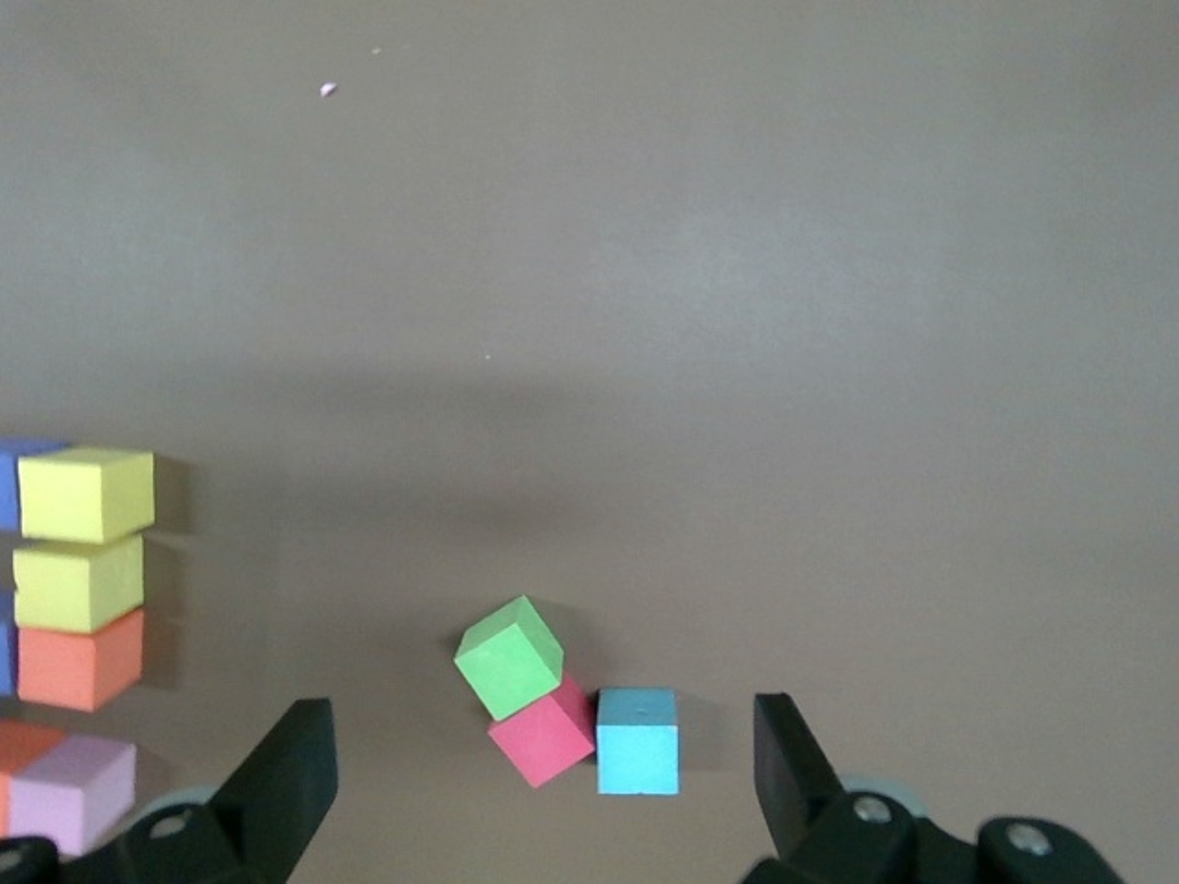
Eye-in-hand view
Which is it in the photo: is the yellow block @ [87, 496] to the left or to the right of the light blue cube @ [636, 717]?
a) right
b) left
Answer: b)
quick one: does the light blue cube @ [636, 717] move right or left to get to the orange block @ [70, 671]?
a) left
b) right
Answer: a)
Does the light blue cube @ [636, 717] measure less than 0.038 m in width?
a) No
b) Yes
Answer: a)
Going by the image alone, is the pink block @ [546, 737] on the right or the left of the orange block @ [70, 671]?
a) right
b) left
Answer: a)
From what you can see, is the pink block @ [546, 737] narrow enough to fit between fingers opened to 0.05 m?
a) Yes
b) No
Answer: b)
